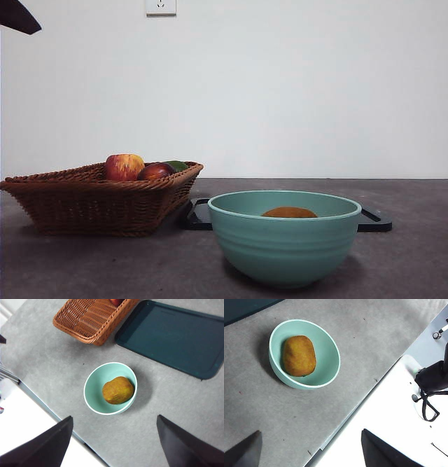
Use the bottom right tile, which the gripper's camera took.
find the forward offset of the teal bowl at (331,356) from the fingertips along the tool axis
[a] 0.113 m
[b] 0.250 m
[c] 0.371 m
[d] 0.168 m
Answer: [b]
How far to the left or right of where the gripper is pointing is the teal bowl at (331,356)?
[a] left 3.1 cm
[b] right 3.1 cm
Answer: [b]
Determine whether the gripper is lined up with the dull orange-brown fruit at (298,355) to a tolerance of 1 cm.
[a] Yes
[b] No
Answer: [b]
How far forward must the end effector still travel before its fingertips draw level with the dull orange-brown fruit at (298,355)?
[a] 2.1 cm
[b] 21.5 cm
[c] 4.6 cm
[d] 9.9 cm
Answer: [b]
